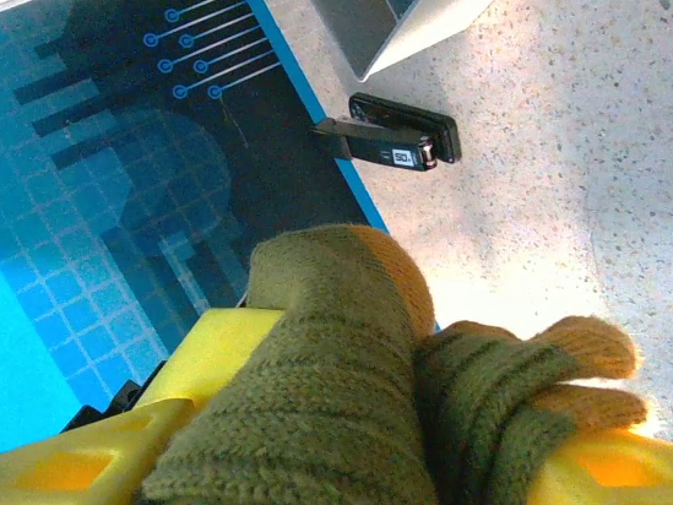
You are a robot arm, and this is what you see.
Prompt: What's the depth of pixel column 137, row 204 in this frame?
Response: 58.6 cm

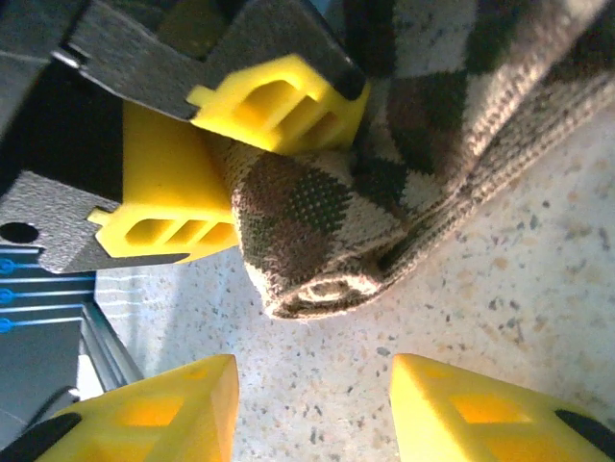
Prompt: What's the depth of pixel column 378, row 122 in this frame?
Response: 9.9 cm

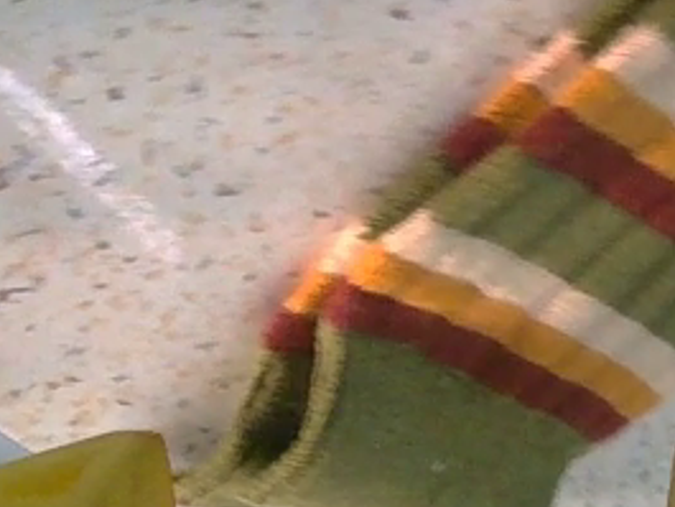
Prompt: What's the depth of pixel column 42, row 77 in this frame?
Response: 14.1 cm

